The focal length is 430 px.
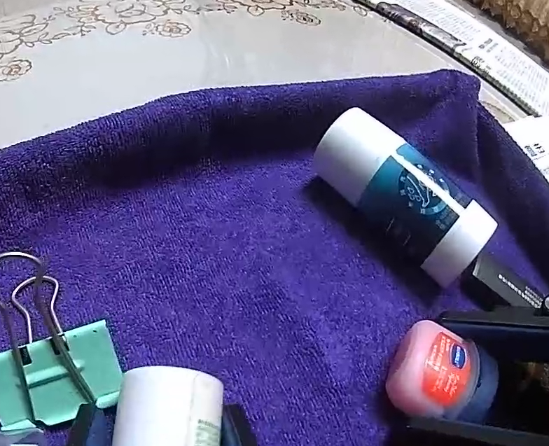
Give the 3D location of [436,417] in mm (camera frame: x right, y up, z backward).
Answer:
(56, -58, -122)

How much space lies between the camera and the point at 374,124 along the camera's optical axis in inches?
6.76

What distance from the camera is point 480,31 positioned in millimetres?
444

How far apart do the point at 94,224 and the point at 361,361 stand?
109mm

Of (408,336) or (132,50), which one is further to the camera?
(132,50)

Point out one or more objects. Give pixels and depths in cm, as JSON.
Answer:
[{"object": "small white tube", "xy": [163, 428], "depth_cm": 8.8}, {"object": "purple towel", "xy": [203, 213], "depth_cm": 16.7}, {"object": "green binder clip", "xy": [45, 374], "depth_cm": 10.0}, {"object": "table", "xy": [55, 54], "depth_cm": 23.9}]

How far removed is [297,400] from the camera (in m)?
0.129

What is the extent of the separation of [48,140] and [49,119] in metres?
0.075

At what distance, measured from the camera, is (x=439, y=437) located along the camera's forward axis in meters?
0.113

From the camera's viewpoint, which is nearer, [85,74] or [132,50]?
[85,74]

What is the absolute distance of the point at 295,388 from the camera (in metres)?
0.131

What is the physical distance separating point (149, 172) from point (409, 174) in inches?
3.90

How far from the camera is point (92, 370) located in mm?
106

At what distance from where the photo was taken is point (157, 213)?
0.162 m

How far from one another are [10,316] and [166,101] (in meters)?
0.097

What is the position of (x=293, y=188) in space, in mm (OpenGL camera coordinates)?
(9, 15, -187)

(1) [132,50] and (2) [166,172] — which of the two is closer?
(2) [166,172]

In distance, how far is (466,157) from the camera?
22.2 cm
